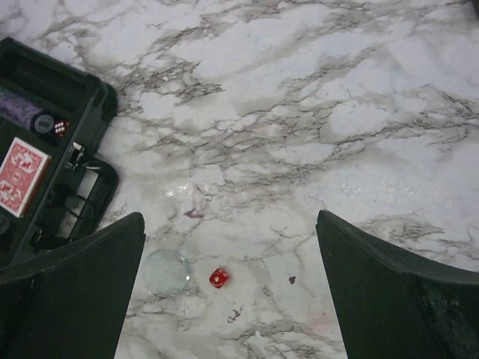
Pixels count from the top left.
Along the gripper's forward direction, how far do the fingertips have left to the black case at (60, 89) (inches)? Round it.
About 12 in, forward only.
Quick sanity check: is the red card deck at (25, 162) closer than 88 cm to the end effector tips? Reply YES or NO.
YES.
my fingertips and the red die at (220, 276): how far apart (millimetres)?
Looks like 220 mm.
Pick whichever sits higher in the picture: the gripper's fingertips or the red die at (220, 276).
In the picture, the gripper's fingertips appear higher than the red die at (220, 276).
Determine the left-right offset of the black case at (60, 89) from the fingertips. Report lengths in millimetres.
It comes to 257 mm to the left.
